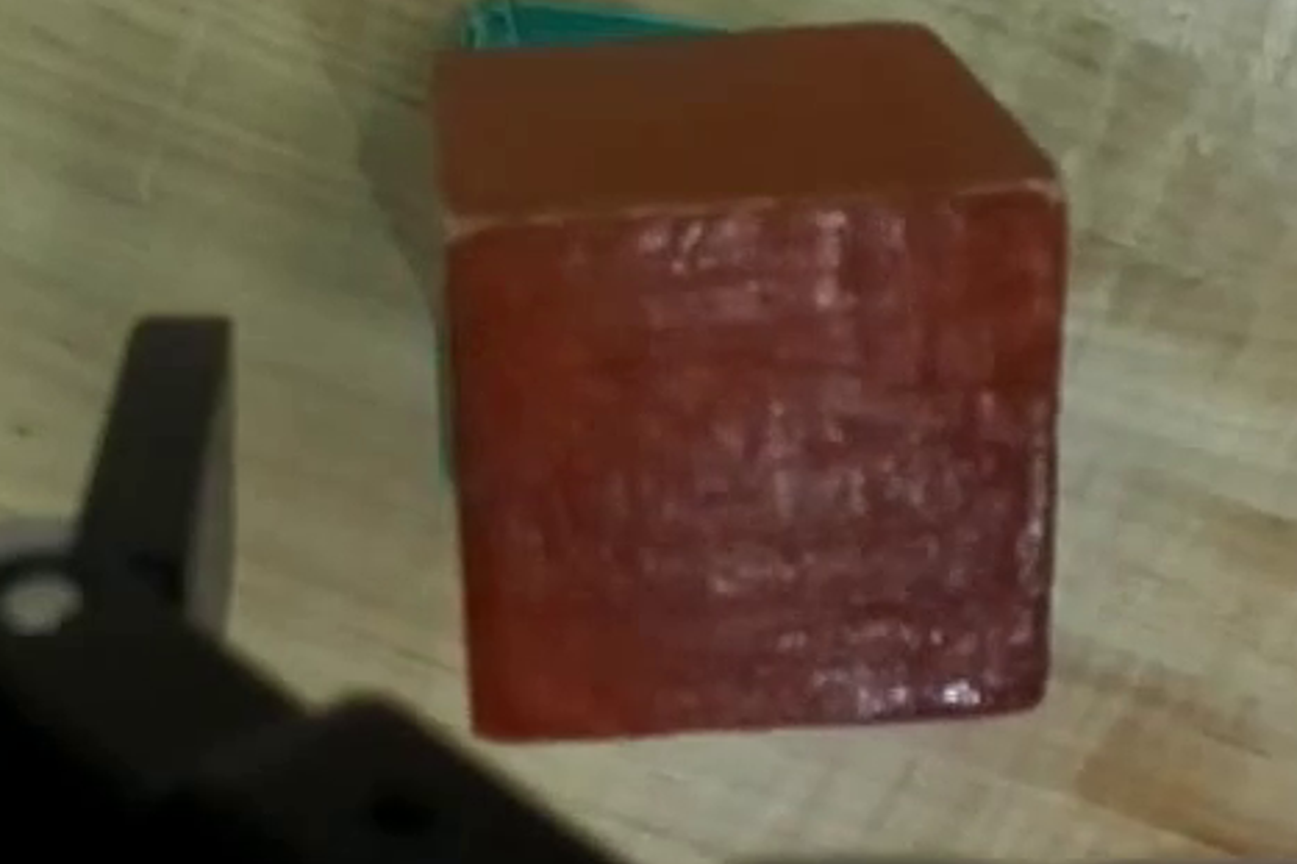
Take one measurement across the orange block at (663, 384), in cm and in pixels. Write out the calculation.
Physical span: about 5.2 cm
Edge pixels: (440, 395), (1061, 367)
Span in pixels = sqrt((1061 - 440)^2 + (395 - 367)^2) = 622 px
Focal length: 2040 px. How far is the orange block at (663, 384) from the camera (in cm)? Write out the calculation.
Distance = focal length * physical span / span in pixels = 2040 * 5.2 / 622 = 17.1 cm
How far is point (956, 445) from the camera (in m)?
0.17
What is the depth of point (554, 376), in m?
0.17
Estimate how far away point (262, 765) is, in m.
0.09
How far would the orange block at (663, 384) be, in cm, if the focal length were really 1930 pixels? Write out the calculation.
Distance = focal length * physical span / span in pixels = 1930 * 5.2 / 622 = 16.1 cm
